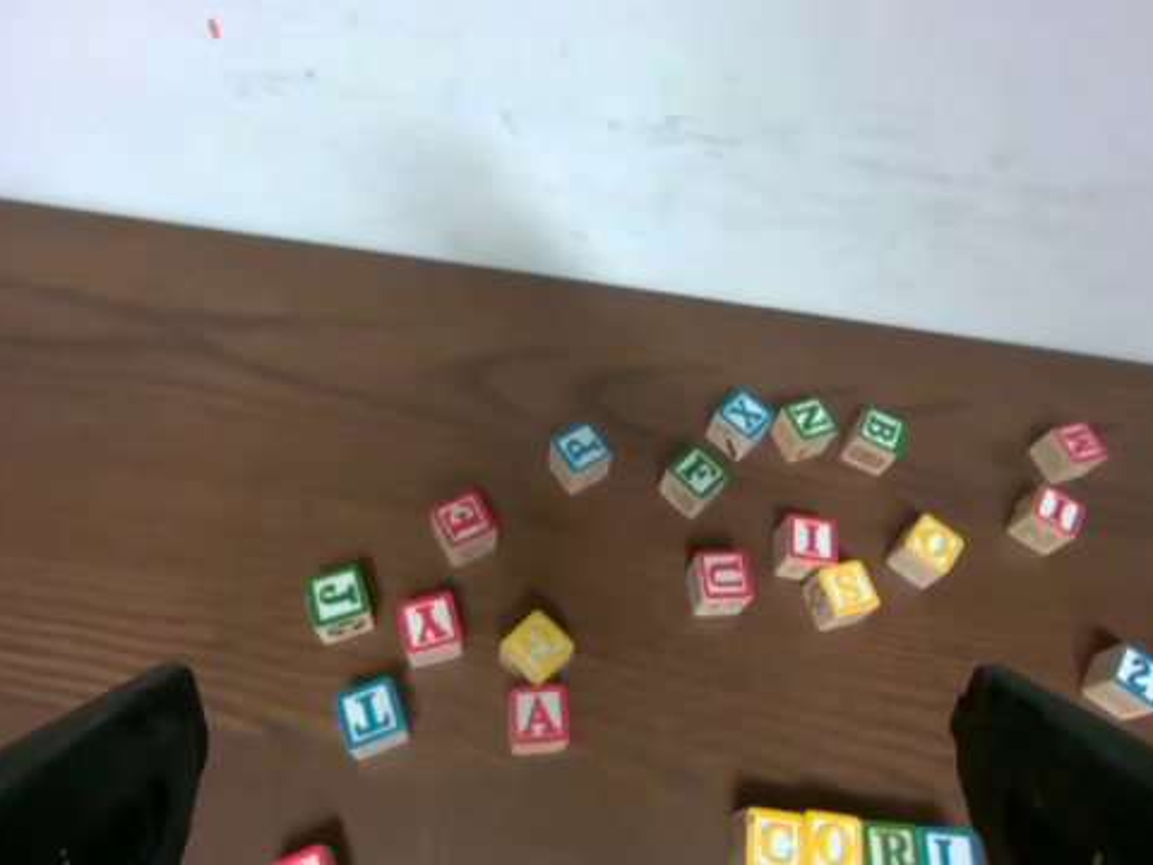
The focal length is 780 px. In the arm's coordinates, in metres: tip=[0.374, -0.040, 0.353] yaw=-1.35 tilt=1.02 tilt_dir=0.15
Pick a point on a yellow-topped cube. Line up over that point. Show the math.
Yellow-topped cube: at (534, 647)
Going straight down, the gripper lands: below the picture
Offset right in the picture ≈ 0.020 m
Offset up in the picture ≈ 0.106 m
Picture right, in the arm's axes = (cos(yaw), sin(yaw)) = (cos(-1.35), sin(-1.35)) = (0.219, -0.976)
Picture up, in the arm's axes = (-sin(yaw), cos(yaw)) = (0.976, 0.219)
Move = offset right × picture right + offset up × picture up = 0.020 × (0.219, -0.976) + 0.106 × (0.976, 0.219) = (0.108, 0.004) m
New position = tip + move = (0.374, -0.040) + (0.108, 0.004) = (0.482, -0.036) m
Length of the move = √(0.108² + 0.004²) = 0.108 m
Lined up before the move (within 0.02 m)? 0.108 ≥ 0.02, so no
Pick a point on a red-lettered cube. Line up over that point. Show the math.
Red-lettered cube: at (428, 613)
Going straight down, the gripper lands: below the picture
Offset right in the picture ≈ -0.039 m
Offset up in the picture ≈ 0.123 m
Picture right, in the arm's axes = (cos(yaw), sin(yaw)) = (cos(-1.35), sin(-1.35)) = (0.219, -0.976)
Picture up, in the arm's axes = (-sin(yaw), cos(yaw)) = (0.976, 0.219)
Move = offset right × picture right + offset up × picture up = -0.039 × (0.219, -0.976) + 0.123 × (0.976, 0.219) = (0.112, 0.065) m
New position = tip + move = (0.374, -0.040) + (0.112, 0.065) = (0.486, 0.025) m
Length of the move = √(0.112² + 0.065²) = 0.129 m
Lined up before the move (within 0.02 m)? 0.129 ≥ 0.02, so no
